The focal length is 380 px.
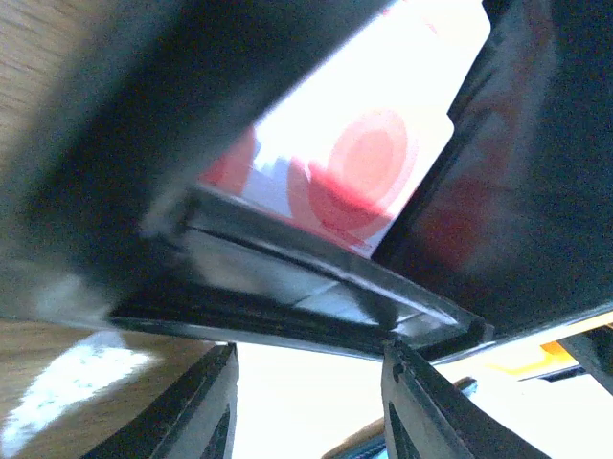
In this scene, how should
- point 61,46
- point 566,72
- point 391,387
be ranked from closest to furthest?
point 61,46 → point 391,387 → point 566,72

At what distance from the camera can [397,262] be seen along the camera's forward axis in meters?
0.12

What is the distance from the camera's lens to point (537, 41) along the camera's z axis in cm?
11.6

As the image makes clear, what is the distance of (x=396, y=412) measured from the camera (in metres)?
0.08

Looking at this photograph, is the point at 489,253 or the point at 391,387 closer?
the point at 391,387

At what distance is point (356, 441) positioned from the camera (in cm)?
16.0

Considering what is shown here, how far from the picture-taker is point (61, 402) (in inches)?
2.95

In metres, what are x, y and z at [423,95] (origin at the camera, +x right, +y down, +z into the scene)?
(0.034, -0.040, 0.108)

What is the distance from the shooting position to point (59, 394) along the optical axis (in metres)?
0.07

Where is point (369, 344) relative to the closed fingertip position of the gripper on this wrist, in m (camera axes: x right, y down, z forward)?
(0.016, -0.005, 0.003)

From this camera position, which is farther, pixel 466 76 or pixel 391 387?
pixel 466 76

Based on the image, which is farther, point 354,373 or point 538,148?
point 354,373

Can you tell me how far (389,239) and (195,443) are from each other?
0.09m

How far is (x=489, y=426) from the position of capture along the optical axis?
55 mm

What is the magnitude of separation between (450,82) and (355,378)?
113 mm

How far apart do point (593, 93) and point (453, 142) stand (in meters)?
0.04

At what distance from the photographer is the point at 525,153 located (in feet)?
0.37

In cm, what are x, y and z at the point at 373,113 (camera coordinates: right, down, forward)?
(1.8, -3.2, 9.9)

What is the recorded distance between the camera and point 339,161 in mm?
98

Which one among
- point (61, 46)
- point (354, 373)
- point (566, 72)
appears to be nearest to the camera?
point (61, 46)

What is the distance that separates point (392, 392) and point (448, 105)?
0.09 meters

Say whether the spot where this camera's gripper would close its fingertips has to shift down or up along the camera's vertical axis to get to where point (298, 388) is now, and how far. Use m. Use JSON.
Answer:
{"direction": "down", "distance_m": 0.018}

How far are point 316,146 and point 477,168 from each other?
0.06 meters

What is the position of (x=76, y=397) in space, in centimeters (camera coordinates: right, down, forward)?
(-4.7, 3.4, 7.7)

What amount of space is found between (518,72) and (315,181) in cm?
7.8

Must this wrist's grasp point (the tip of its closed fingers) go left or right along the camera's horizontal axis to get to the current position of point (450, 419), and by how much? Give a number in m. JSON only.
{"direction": "right", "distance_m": 0.022}

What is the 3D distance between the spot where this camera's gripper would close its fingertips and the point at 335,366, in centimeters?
4.8
